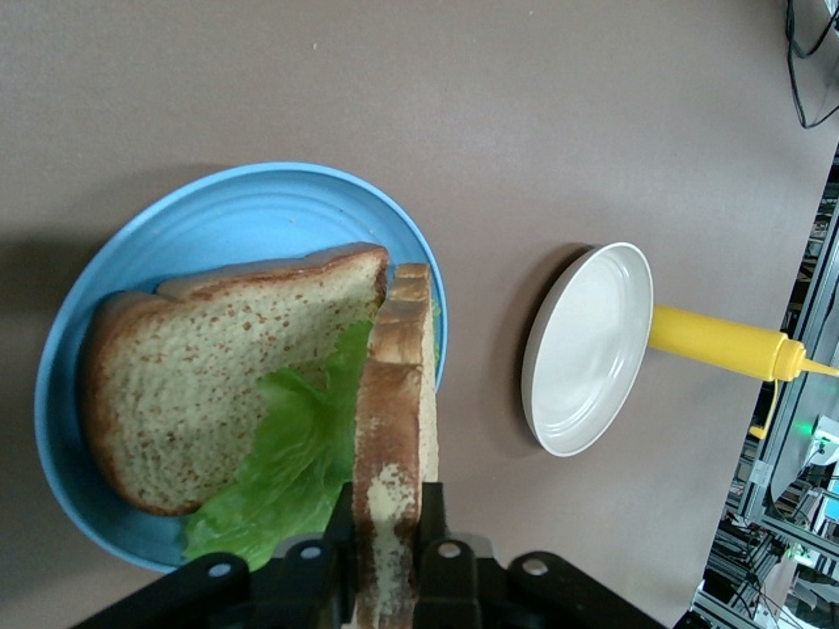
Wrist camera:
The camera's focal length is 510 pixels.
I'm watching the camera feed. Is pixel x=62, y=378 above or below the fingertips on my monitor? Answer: above
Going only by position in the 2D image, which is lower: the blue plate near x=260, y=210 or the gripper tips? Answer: the gripper tips
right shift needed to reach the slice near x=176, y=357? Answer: no
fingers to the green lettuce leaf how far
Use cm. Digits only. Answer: 7.4
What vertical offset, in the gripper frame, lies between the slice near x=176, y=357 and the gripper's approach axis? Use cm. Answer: up by 4.4
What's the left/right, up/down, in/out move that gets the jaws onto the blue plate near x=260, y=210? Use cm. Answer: left by 6.4, then up by 10.6, then forward by 7.4
